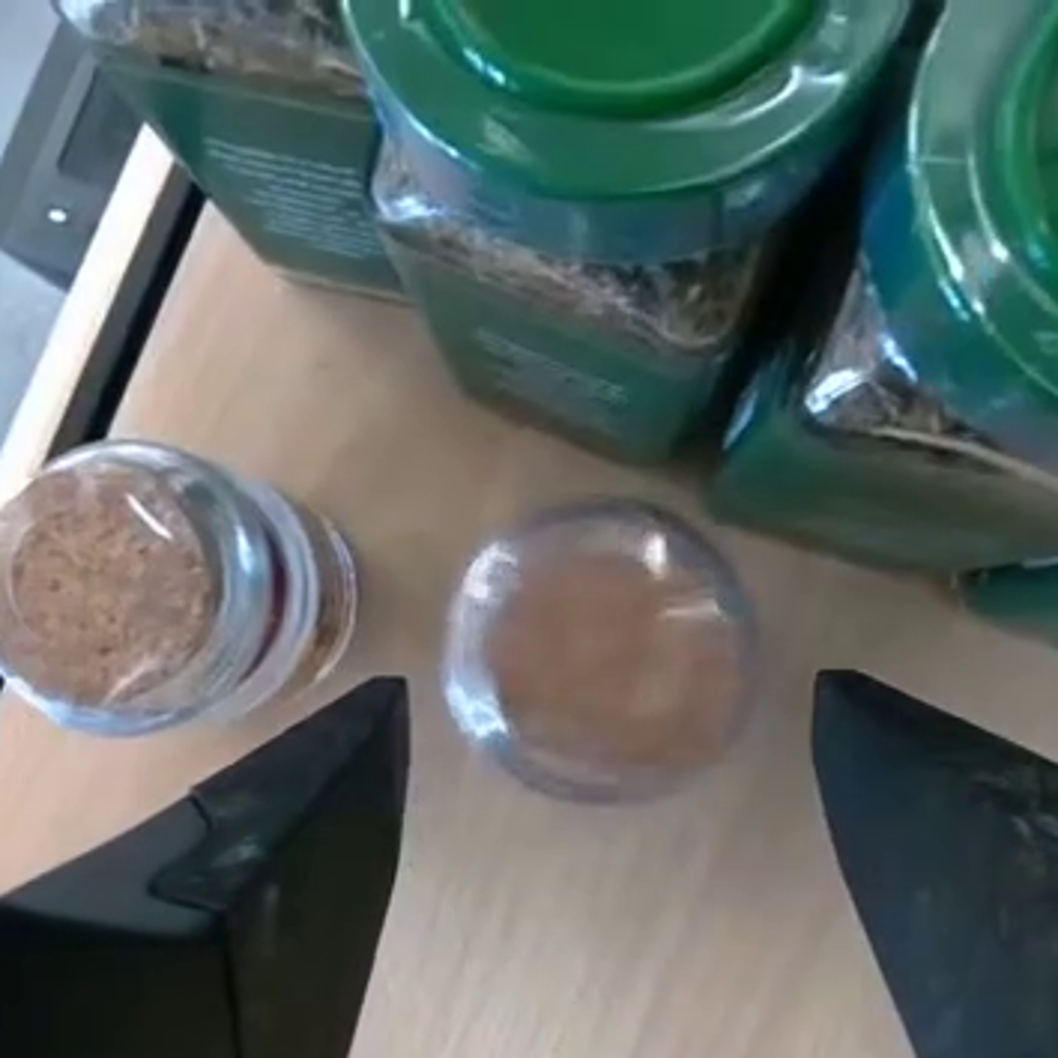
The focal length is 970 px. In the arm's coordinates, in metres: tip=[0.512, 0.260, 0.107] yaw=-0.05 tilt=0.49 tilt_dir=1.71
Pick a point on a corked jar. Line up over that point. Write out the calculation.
Corked jar: at (150, 584)
Going straight down, the gripper lands at: (623, 703)
Error right in the image: about -0.053 m
Error up in the image: about 0.015 m
Image right, in the arm's axes = (cos(yaw), sin(yaw)) = (cos(-0.05), sin(-0.05)) = (0.999, -0.050)
Image up, in the arm's axes = (-sin(yaw), cos(yaw)) = (0.050, 0.999)
Move = error right * image right + error up * image up = -0.053 * (0.999, -0.050) + 0.015 * (0.050, 0.999) = (-0.052, 0.018) m
New position = tip + move = (0.512, 0.260) + (-0.052, 0.018) = (0.460, 0.278) m
Distance to move = sqrt((-0.052)^2 + 0.018^2) = 0.055 m
Lined up to begin with (within 0.02 m)? 0.055 >= 0.02, so no
